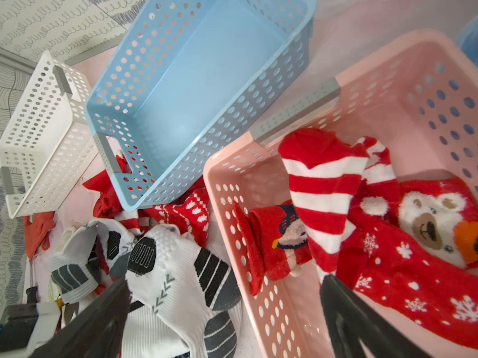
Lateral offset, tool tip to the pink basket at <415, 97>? That's 17.2cm right.
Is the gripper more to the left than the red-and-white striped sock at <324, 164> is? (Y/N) Y
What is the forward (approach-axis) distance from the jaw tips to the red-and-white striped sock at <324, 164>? Close to 9.7cm.
